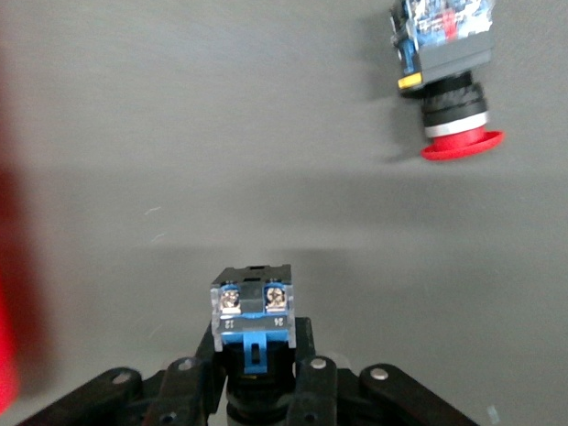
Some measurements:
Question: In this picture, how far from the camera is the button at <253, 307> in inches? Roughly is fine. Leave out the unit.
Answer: 5

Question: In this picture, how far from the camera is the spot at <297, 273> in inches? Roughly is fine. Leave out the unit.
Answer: 9

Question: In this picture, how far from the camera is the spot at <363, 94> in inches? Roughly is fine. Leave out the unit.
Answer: 8

